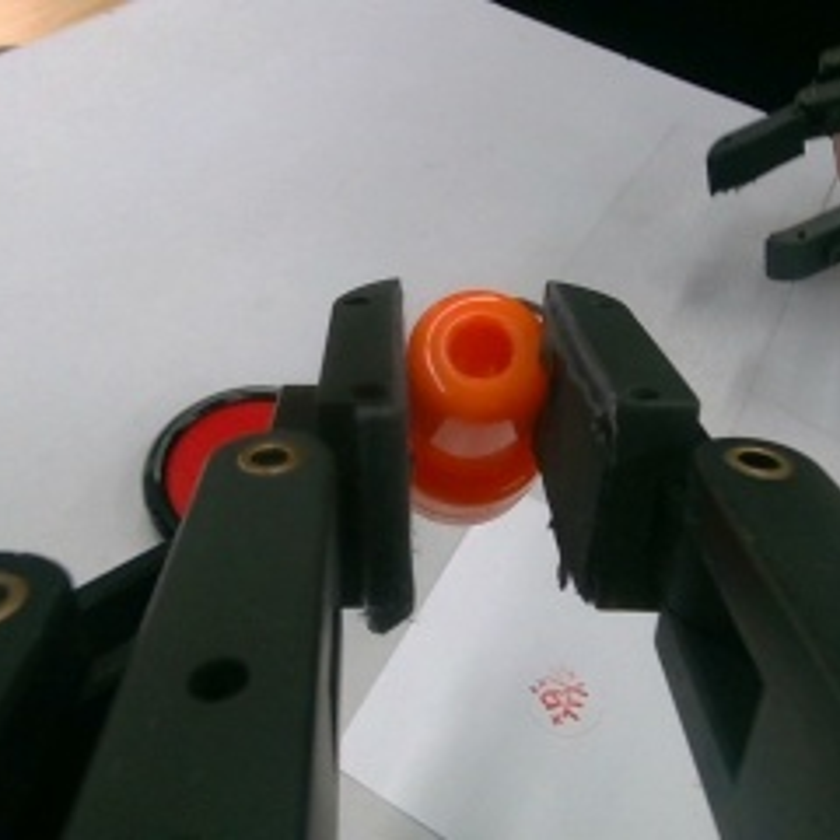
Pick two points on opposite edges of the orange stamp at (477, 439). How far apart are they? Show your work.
Real span ≈ 3.3 cm
Edge pixels: (477, 292), (477, 523)
Span in the image = 523 - 292 = 231 px
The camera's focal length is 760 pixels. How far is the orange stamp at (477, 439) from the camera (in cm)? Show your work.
Depth = focal length * real span / span in the image = 760 * 3.3 / 231 = 10.9 cm
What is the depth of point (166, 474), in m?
0.225
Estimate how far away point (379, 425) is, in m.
0.079
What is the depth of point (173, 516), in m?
0.216
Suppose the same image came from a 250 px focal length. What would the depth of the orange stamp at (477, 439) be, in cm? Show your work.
Depth = focal length * real span / span in the image = 250 * 3.3 / 231 = 3.6 cm
